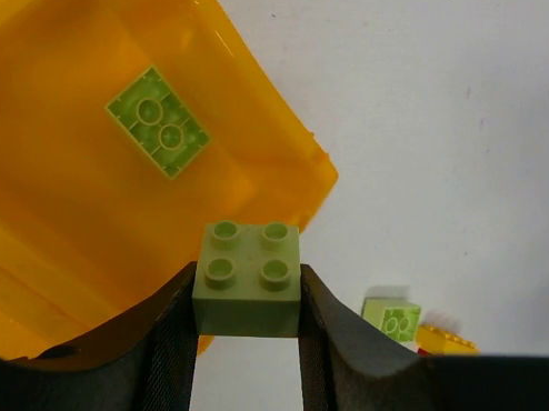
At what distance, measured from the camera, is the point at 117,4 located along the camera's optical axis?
0.190 metres

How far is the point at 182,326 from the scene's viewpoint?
10.9 centimetres

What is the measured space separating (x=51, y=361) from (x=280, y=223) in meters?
0.094

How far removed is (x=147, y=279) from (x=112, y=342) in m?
0.167

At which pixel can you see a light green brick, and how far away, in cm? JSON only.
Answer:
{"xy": [248, 279], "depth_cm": 13.0}

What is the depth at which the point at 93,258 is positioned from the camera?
22.0cm

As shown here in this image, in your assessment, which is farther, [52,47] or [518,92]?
[518,92]

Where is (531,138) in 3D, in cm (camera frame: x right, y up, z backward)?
(26.3, 6.9, -44.8)

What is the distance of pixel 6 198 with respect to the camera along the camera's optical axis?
7.49 inches

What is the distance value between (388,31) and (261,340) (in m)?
0.235

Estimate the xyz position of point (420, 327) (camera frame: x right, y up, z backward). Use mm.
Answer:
(133, -111, -395)

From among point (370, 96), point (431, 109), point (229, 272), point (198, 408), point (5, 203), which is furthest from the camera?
point (431, 109)

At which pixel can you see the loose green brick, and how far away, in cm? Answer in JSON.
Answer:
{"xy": [392, 319], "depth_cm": 34.9}

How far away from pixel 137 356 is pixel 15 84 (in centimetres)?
16.7

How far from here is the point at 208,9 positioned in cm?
15.9

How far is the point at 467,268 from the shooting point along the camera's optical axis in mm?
425

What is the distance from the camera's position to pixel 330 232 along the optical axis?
316 mm

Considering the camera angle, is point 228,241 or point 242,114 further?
point 242,114

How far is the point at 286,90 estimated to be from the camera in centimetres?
27.3
